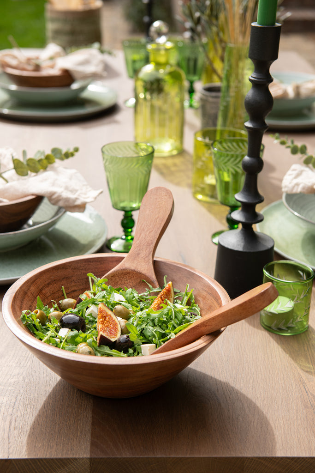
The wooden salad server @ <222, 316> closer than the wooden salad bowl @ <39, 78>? Yep
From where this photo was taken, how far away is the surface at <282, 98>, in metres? Roughly 1.812 metres
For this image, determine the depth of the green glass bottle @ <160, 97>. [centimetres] Roughly 166.9 centimetres
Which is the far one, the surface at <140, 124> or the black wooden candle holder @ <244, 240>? The surface at <140, 124>
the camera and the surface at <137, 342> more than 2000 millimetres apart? Nope
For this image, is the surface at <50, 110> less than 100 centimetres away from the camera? Nope
